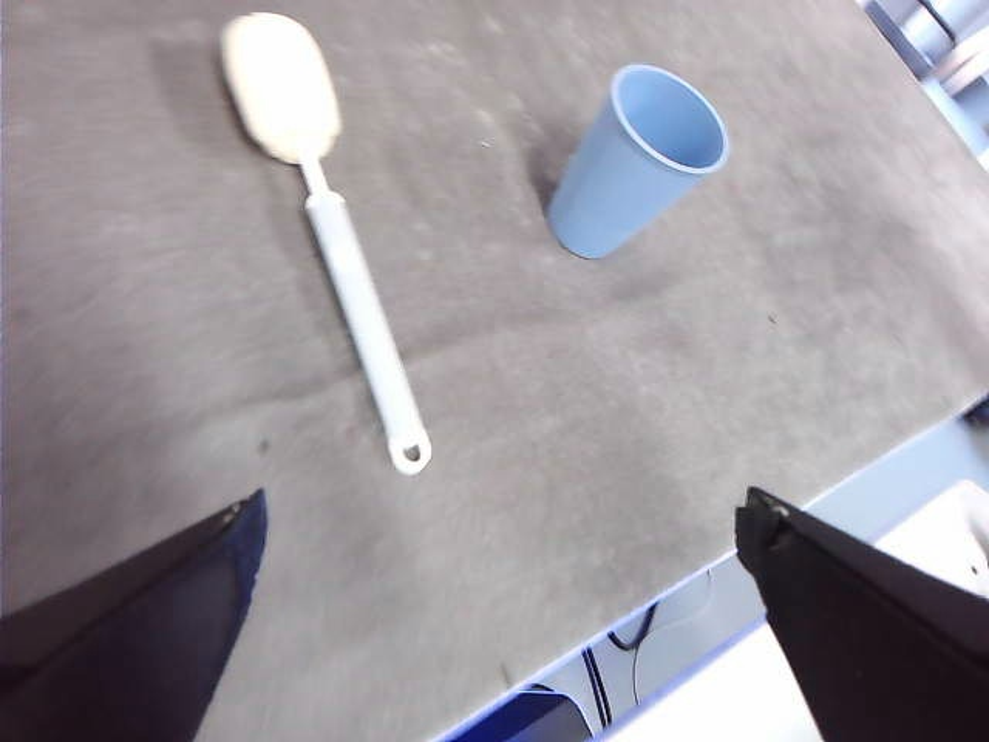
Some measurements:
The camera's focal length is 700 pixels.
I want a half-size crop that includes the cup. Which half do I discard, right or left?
left
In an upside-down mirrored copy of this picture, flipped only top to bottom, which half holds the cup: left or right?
right
